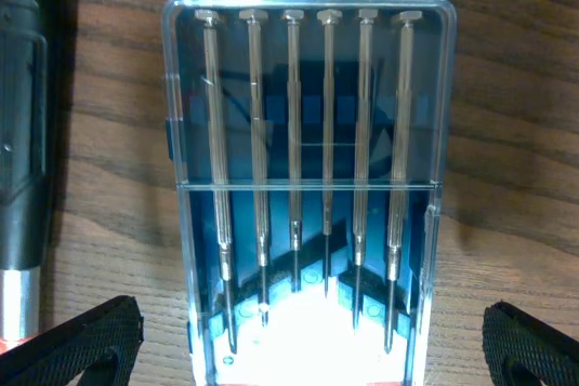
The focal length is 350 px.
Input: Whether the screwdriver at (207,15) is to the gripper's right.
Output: no
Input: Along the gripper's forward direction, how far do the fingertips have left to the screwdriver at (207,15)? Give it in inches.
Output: about 1.0 inches
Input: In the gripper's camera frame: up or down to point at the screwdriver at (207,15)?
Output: up
